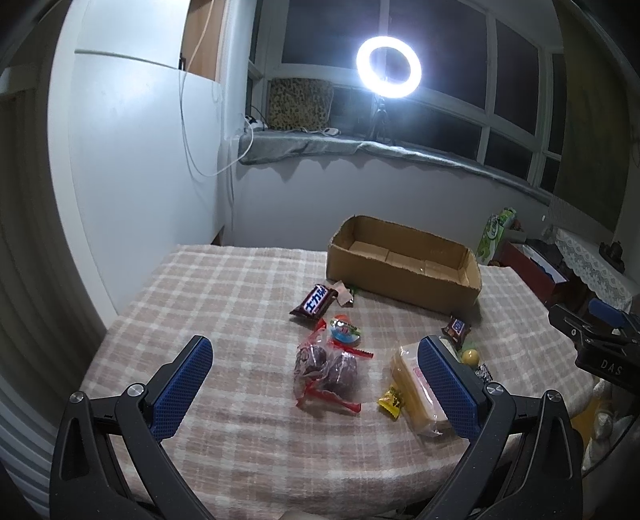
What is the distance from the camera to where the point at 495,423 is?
0.147 feet

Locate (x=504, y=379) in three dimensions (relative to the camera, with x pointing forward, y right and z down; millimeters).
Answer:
(238, 259, 156)

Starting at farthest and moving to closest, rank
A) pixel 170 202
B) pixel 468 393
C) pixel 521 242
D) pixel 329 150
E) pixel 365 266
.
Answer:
pixel 521 242 > pixel 329 150 > pixel 170 202 > pixel 365 266 > pixel 468 393

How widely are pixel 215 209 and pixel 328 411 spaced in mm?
723

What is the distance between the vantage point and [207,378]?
23.3cm

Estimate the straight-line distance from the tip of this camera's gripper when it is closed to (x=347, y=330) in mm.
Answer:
177

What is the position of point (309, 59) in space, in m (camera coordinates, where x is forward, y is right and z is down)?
(1.103, -0.041, -1.249)

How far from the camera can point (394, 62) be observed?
0.66 metres

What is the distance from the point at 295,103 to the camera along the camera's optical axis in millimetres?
1199

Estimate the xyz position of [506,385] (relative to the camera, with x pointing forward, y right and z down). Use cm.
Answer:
(22.9, 25.8, 16.1)

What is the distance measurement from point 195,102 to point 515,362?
0.85 m

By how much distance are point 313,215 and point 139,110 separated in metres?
0.67

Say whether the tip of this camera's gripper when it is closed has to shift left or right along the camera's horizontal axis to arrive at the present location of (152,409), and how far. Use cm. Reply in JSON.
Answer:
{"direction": "left", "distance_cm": 5.2}

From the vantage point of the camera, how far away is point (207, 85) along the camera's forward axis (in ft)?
1.63

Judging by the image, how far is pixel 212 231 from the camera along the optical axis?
75.1 centimetres

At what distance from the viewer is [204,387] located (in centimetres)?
22.3

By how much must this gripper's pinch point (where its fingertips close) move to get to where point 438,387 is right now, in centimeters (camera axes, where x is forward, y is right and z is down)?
(-5.0, 4.9, 1.3)

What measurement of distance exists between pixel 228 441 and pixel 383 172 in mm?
850

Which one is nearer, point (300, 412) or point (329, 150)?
point (300, 412)

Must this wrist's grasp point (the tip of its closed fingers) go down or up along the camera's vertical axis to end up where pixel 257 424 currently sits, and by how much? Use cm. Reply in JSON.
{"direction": "down", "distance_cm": 11.7}

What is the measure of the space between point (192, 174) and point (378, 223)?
0.47m

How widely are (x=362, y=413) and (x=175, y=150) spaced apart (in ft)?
1.91

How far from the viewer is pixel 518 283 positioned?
0.45 metres

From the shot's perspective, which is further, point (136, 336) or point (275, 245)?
point (275, 245)

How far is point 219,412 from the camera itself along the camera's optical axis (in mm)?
201

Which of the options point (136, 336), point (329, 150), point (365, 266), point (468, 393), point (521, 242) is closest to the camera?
point (468, 393)

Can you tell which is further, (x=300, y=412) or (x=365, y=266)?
(x=365, y=266)
